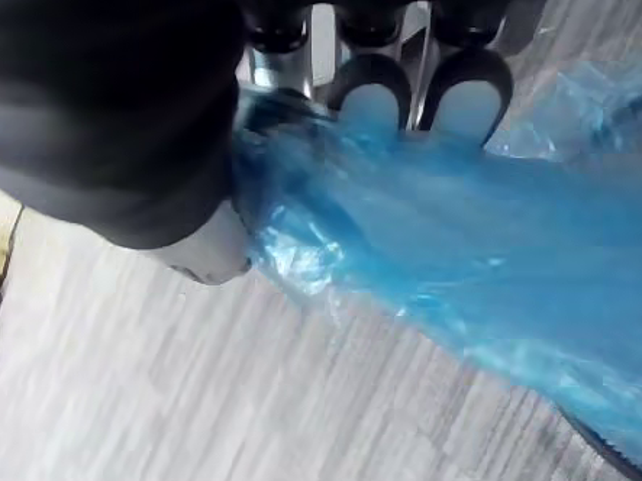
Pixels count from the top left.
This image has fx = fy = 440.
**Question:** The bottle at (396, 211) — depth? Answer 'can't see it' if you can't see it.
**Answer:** can't see it

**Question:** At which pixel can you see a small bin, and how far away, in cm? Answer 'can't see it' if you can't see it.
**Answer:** can't see it

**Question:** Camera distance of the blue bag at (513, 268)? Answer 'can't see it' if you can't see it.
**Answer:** Maybe 8.5cm.

